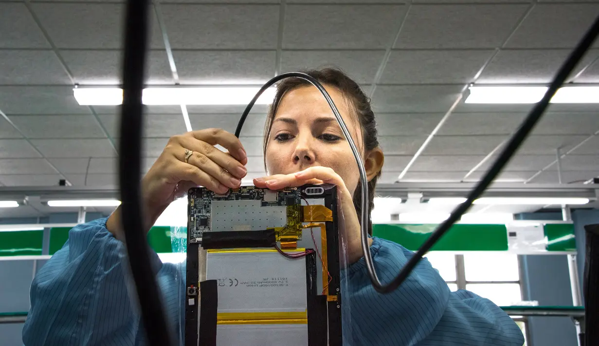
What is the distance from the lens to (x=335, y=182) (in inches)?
24.4

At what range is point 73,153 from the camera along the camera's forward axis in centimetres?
492

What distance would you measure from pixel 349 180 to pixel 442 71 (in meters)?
2.79

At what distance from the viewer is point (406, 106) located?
12.8 ft

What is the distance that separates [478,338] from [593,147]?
5.09m

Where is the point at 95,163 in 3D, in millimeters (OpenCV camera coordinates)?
(-2223, -98, 5277)

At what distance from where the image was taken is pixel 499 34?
2988 mm

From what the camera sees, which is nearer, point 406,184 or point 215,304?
point 215,304

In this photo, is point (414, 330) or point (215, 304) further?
point (414, 330)

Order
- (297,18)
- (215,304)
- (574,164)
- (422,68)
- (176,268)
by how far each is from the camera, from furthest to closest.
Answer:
(574,164), (422,68), (297,18), (176,268), (215,304)

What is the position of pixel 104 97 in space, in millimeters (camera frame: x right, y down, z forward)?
(-1447, -557, 3598)

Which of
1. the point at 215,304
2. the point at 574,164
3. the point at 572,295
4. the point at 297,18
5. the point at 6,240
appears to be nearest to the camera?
the point at 215,304

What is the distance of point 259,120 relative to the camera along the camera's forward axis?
4129mm

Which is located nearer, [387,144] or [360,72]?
[360,72]

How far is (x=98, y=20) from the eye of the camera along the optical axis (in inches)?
110

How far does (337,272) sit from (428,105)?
3.54 meters

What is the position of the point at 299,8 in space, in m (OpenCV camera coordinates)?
(0.00, -0.92, 2.71)

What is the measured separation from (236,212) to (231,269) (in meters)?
0.07

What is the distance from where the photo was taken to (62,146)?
15.5ft

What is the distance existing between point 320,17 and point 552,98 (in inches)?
107

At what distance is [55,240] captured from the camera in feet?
13.5

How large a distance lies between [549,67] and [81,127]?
3.75 metres

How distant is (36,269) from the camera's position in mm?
7055
